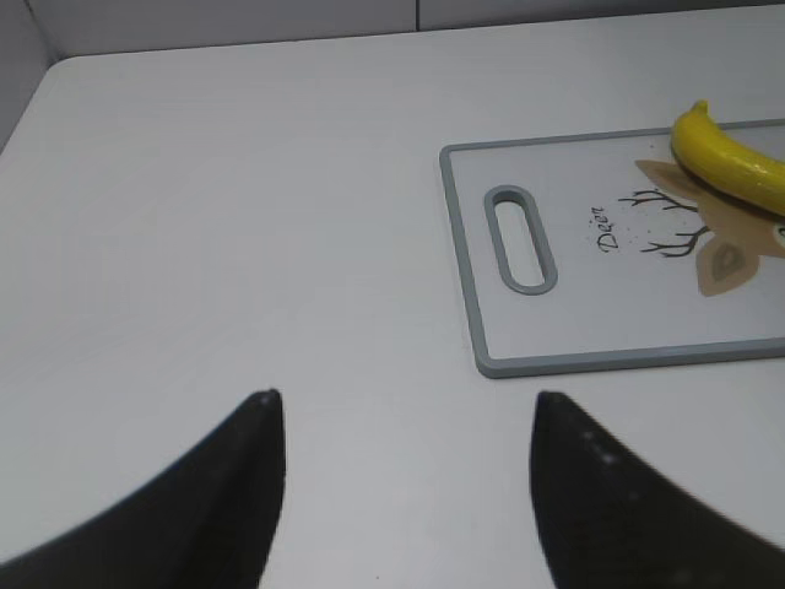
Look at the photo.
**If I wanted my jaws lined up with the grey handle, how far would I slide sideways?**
Right 9.2 cm.

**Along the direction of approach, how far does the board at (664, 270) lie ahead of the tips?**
29.8 cm.

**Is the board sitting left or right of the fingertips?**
Right.

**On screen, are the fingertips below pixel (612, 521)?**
No.

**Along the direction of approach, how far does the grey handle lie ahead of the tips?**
37.1 cm.

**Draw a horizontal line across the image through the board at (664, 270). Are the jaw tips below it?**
Yes.

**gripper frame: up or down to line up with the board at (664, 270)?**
Down.

